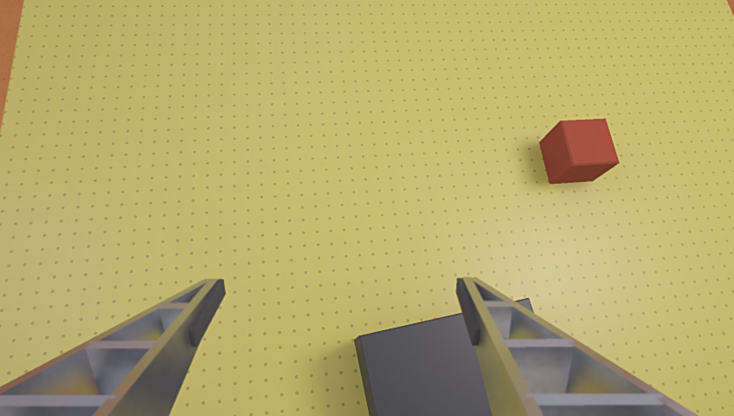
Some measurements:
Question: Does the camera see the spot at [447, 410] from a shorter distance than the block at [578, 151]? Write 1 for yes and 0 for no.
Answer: 1

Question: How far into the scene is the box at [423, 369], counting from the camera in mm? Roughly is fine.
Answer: That's 242 millimeters.

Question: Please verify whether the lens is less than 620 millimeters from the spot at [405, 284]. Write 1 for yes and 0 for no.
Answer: 1

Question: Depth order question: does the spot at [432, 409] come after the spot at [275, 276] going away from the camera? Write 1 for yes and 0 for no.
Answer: 0

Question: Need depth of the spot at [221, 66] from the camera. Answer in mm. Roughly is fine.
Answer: About 336 millimeters.

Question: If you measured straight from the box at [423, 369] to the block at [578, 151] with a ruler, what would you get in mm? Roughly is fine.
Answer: Roughly 176 millimeters in a straight line.

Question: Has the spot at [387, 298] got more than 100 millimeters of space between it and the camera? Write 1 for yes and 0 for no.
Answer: 1

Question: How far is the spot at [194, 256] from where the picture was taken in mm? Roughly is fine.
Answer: Looks like 289 millimeters.

